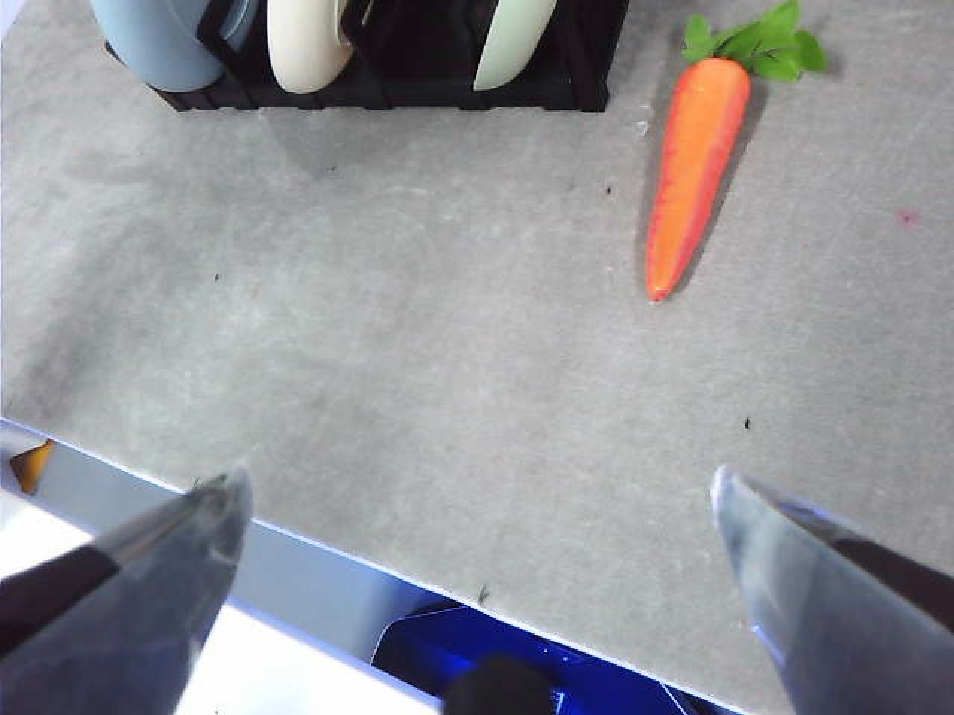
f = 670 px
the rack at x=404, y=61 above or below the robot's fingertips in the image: above
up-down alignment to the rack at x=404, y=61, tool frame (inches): up: 3.7
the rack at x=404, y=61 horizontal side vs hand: left
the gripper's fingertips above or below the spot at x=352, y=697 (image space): above
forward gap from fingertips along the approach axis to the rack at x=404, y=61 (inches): 16.5
